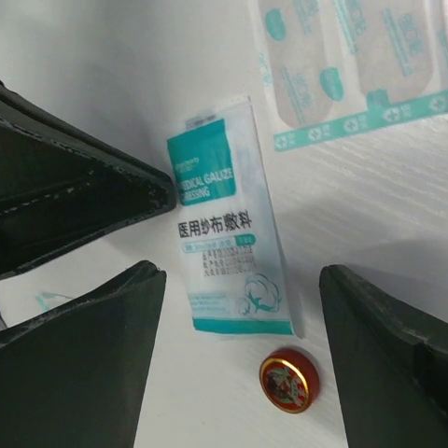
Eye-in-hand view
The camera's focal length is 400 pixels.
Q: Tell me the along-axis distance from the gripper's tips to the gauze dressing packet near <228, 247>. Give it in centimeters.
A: roughly 2.4 cm
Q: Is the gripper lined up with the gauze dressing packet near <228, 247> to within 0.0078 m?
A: no
